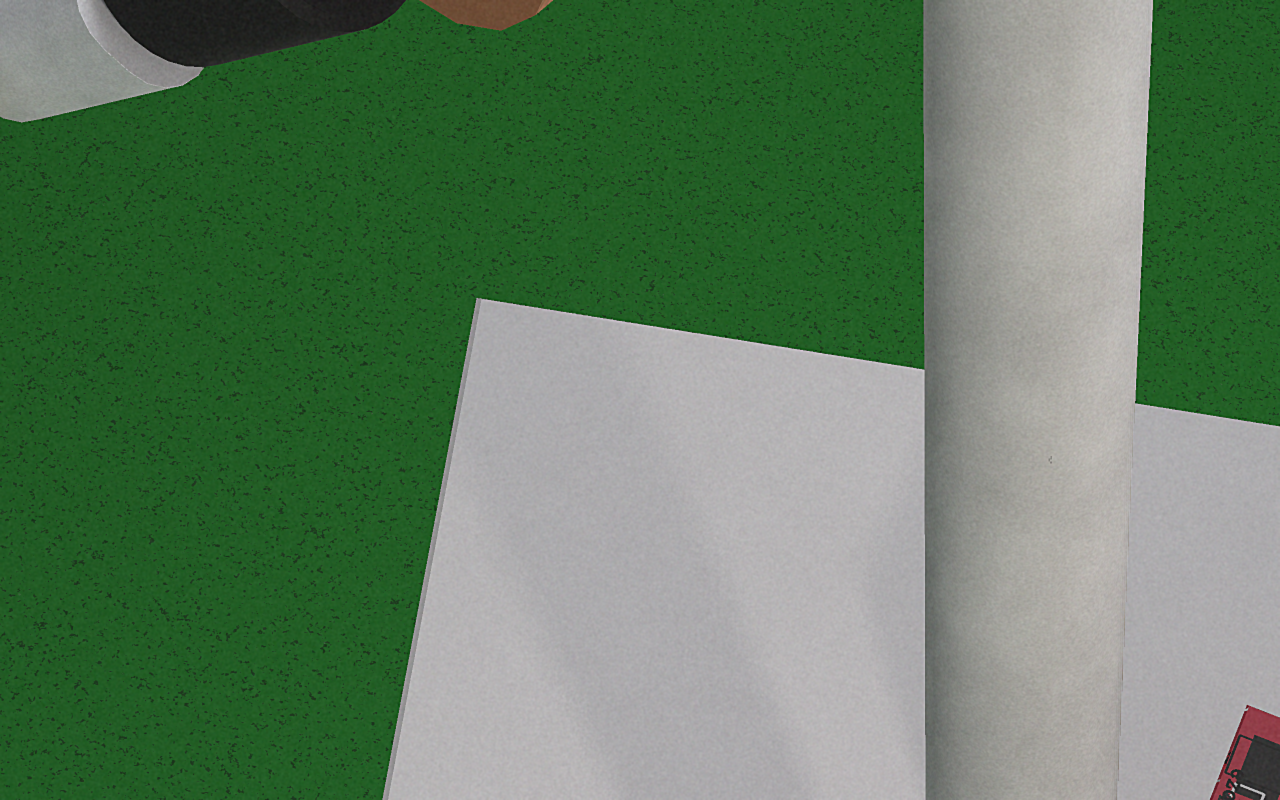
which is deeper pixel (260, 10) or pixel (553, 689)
pixel (553, 689)
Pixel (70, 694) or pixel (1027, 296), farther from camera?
pixel (70, 694)
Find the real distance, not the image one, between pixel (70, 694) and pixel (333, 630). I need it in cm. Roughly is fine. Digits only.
15
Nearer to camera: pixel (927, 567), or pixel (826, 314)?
pixel (927, 567)
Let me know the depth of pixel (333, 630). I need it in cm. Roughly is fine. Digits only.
229
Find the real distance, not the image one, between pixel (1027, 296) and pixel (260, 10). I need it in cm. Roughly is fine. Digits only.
23
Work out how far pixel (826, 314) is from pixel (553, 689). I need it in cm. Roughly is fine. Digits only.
109
